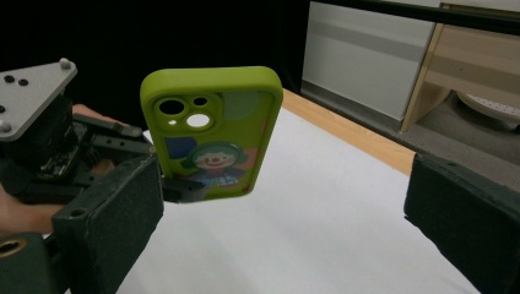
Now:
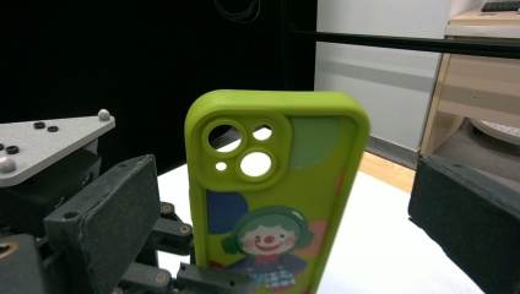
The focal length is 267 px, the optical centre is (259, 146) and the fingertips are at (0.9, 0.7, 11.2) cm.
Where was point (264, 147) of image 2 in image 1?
[203, 110]
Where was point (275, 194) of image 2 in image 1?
[215, 135]
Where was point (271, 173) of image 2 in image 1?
[211, 125]
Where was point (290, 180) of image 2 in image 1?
[225, 127]
